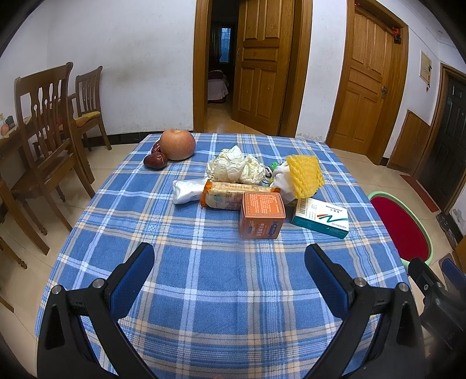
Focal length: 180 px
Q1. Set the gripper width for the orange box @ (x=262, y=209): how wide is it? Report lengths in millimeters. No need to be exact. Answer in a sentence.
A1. To grasp the orange box @ (x=262, y=209), the gripper must open about 53 mm.

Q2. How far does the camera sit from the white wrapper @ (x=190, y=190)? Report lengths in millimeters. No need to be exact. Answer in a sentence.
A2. The depth of the white wrapper @ (x=190, y=190) is 250 mm.

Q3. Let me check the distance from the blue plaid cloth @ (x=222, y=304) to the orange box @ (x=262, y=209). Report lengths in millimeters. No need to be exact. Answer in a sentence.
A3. The distance separating the blue plaid cloth @ (x=222, y=304) and the orange box @ (x=262, y=209) is roughly 116 mm.

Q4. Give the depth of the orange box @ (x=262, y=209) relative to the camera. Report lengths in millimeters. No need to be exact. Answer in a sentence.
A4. The distance between the camera and the orange box @ (x=262, y=209) comes out to 207 mm.

